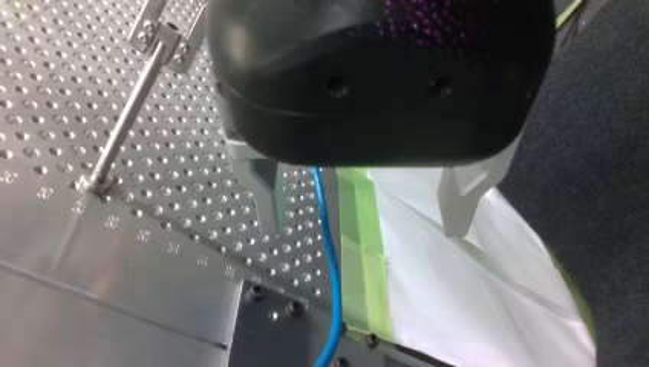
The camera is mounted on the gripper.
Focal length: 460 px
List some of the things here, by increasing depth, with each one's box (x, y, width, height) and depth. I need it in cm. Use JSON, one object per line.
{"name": "metal rod", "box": [86, 41, 81, 150], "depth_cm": 26.8}
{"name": "green tape", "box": [338, 168, 55, 173], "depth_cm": 41.4}
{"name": "white cloth", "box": [369, 168, 226, 199], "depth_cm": 54.5}

